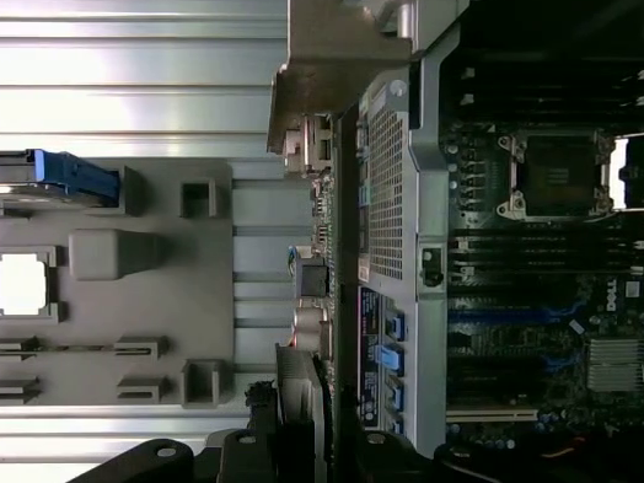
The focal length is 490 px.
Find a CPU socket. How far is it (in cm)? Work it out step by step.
Location: (559, 167)
Edge pixels: (509, 176), (607, 176)
Size in the image = 607 - 509 = 98 px
Actual size: about 8.1 cm
Depth = focal length * actual size / size in the image = 490 * 8.1 / 98 = 40.5 cm
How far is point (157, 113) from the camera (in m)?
0.408
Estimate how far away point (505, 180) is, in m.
0.396
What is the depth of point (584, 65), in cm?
39.0
